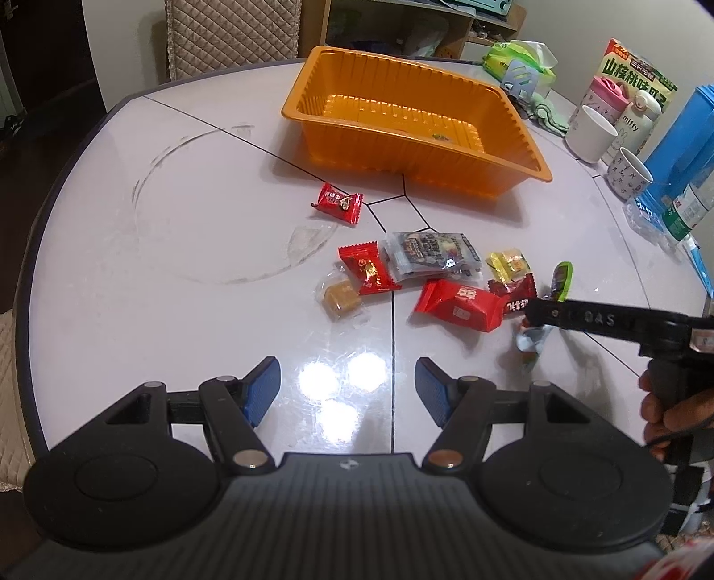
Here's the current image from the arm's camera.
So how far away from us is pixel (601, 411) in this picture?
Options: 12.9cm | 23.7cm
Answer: 23.7cm
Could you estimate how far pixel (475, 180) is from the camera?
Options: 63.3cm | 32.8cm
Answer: 32.8cm
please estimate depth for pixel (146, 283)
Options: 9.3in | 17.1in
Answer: 9.3in
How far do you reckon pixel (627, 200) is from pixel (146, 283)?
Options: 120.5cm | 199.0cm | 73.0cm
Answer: 73.0cm
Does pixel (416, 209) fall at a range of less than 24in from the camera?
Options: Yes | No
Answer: Yes
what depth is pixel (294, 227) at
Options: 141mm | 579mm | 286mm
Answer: 286mm
